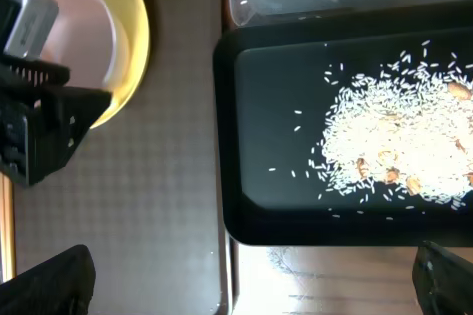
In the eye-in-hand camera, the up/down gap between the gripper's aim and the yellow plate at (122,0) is 7.7 cm up.
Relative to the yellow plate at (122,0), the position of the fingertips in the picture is lower.
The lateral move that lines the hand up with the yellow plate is 12.2 cm left.
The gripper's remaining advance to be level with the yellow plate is 27.2 cm.
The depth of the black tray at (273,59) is 30.2 cm.
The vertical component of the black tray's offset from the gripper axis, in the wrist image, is 2.5 cm up.
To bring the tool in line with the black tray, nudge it right.
